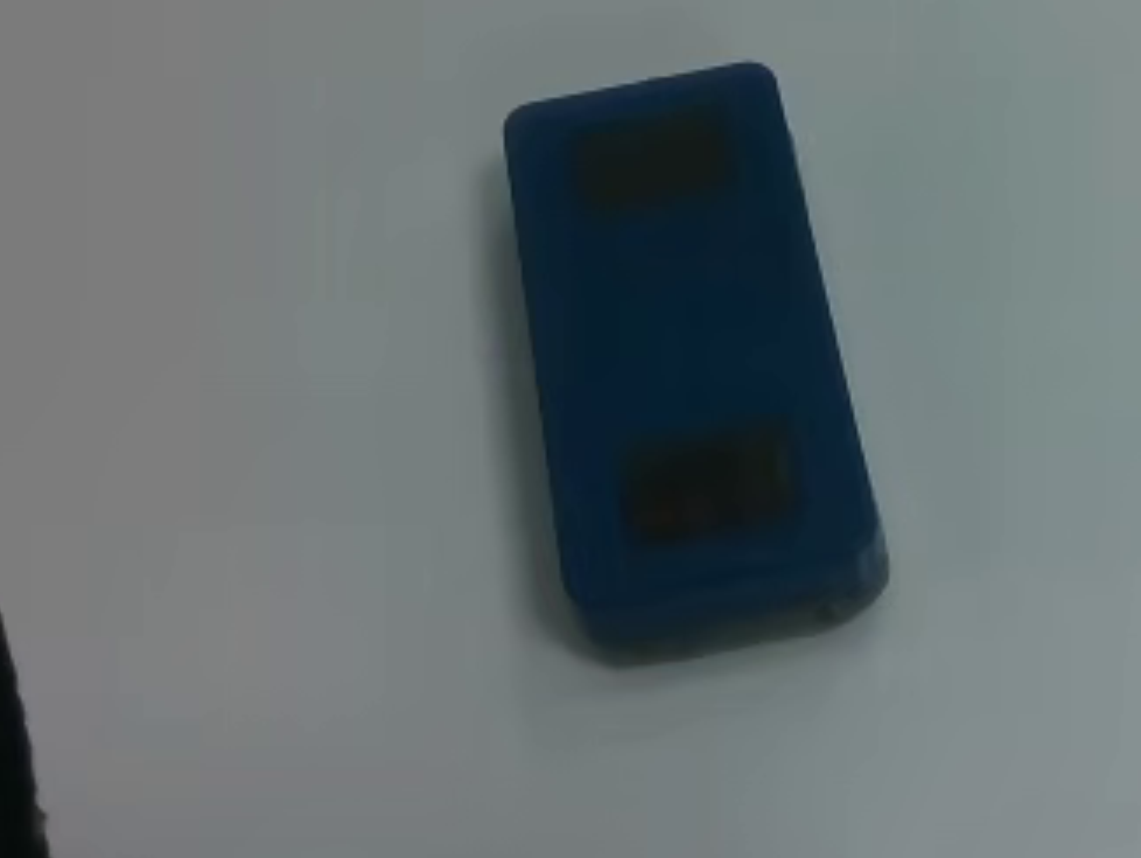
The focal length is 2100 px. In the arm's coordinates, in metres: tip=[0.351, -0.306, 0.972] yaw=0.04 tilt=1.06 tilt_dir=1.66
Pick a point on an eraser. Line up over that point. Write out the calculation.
Eraser: at (691, 358)
Going straight down, the gripper lands: below the image
Gap right in the image: about -0.053 m
Gap up in the image: about 0.174 m
Image right, in the arm's axes = (cos(yaw), sin(yaw)) = (cos(0.04), sin(0.04)) = (0.999, 0.040)
Image up, in the arm's axes = (-sin(yaw), cos(yaw)) = (-0.040, 0.999)
Move = gap right * image right + gap up * image up = -0.053 * (0.999, 0.040) + 0.174 * (-0.040, 0.999) = (-0.060, 0.172) m
Target = tip + move = (0.351, -0.306) + (-0.060, 0.172) = (0.291, -0.134) m
Length of the move = sqrt((-0.060)^2 + 0.172^2) = 0.182 m
Already lined up (within 0.02 m)? 0.182 >= 0.02, so no
